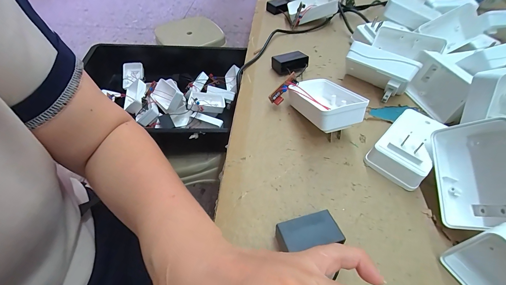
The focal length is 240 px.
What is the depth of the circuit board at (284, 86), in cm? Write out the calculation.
Endpoints: (296, 75), (270, 102)
Actual size: about 4.7 cm
Size in pixels = sqrt((296 - 270)^2 + (102 - 75)^2) = 37 px
Depth = focal length * actual size / size in pixels = 240 * 4.7 / 37 = 30.5 cm
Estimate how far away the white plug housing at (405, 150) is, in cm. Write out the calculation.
Endpoints: (428, 116), (387, 178)
Actual size: about 7.8 cm
Size in pixels = sqrt((428 - 387)^2 + (178 - 116)^2) = 74 px
Depth = focal length * actual size / size in pixels = 240 * 7.8 / 74 = 25.3 cm
